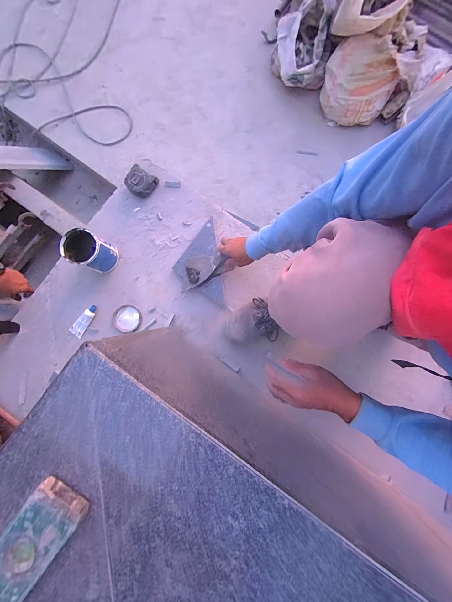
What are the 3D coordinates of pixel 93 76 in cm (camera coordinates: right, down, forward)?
(-86.7, -146.9, 147.4)

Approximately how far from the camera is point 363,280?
220mm

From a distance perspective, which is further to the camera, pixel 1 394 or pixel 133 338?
pixel 1 394

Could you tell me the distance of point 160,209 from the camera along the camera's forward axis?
741 mm

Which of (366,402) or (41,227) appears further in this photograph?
(41,227)

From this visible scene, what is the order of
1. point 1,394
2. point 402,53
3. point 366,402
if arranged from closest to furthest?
point 366,402
point 1,394
point 402,53

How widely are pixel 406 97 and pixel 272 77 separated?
31.63 inches

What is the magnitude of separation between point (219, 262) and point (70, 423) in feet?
1.648

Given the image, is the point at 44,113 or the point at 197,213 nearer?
the point at 197,213

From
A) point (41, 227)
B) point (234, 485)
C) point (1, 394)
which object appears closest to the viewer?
point (234, 485)

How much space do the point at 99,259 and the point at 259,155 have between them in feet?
3.990

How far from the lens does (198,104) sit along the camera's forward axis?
1.434 meters

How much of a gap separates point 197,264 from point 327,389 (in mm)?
483

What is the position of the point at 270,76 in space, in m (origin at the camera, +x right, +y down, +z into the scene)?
(0.290, -1.458, 1.459)

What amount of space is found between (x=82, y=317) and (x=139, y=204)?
410 mm

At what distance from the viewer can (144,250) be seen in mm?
737

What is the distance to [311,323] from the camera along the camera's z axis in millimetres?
233

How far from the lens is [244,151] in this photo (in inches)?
54.99

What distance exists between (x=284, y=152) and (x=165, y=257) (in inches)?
45.61

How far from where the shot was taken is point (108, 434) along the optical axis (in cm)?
26.3

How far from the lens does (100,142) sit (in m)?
1.438

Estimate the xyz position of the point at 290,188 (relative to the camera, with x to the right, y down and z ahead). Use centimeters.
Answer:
(38.9, -68.1, 136.5)

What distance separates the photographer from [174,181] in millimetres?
742
